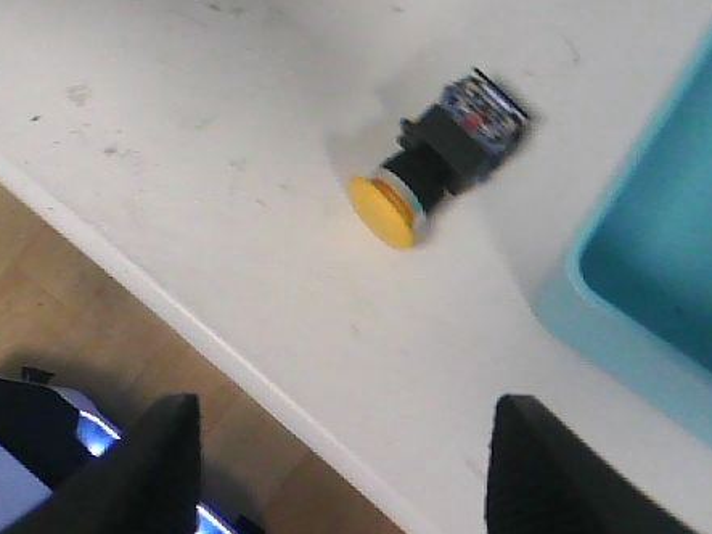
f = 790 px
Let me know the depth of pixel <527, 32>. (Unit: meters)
0.366

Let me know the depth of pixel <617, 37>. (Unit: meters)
0.365

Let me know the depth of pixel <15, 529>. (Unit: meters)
0.077

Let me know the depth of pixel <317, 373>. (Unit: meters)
0.337

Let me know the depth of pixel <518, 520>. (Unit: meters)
0.102

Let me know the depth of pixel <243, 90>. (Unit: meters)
0.361

